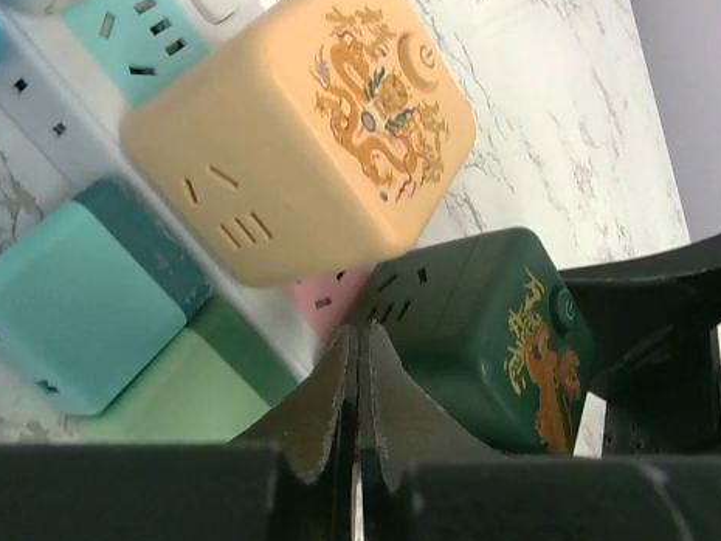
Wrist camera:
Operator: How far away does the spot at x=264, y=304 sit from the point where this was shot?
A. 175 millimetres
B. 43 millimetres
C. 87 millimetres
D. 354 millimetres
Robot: A
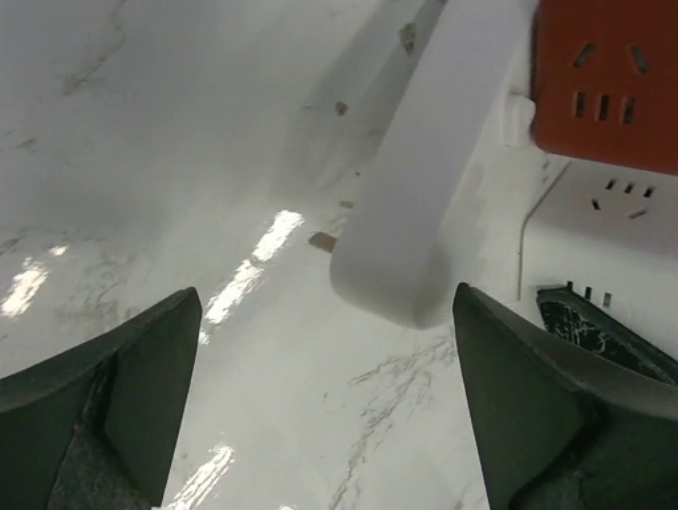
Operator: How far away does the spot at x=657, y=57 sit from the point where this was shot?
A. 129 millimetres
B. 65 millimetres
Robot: A
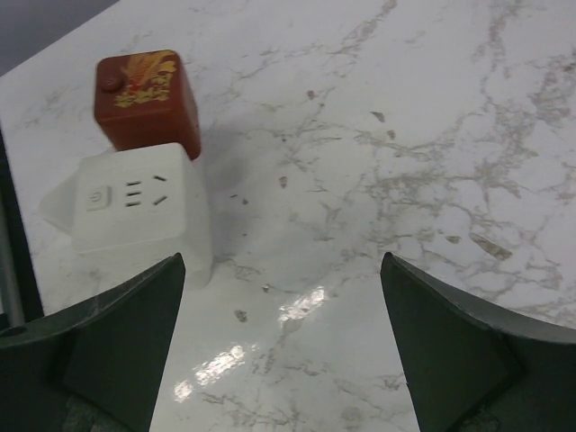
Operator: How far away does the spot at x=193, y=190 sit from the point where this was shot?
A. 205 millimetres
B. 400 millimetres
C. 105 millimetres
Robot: A
